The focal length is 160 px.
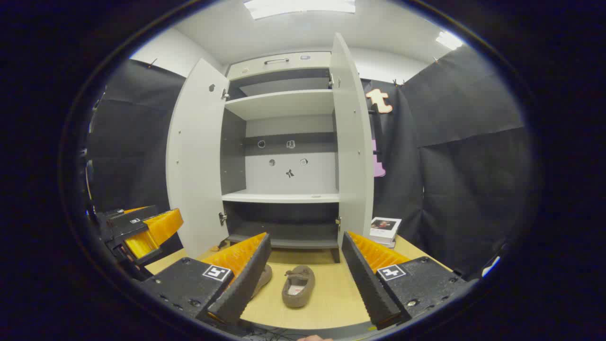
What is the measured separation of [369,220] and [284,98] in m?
0.57

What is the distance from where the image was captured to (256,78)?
1.828ft

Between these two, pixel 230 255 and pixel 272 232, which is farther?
pixel 272 232

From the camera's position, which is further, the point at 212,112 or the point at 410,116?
the point at 410,116

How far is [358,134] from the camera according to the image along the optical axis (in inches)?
10.34

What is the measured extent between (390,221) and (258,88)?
3.599 feet

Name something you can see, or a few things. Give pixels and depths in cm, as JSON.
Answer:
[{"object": "small box", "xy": [386, 229], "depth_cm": 61.5}]

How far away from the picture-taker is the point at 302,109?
68.0 centimetres

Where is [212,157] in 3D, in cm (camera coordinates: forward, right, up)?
(49.1, -33.9, 7.2)

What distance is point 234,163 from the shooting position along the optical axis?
675 millimetres

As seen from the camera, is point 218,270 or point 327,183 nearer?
point 218,270

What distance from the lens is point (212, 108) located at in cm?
45.0

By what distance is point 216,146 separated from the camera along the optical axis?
51.4 cm

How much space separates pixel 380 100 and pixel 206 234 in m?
1.43

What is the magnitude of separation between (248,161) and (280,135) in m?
0.24

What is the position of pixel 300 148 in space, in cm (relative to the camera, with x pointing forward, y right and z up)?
(77.4, -1.3, 15.0)

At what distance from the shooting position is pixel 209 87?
39.1cm

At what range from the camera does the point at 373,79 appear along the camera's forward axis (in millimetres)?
1009
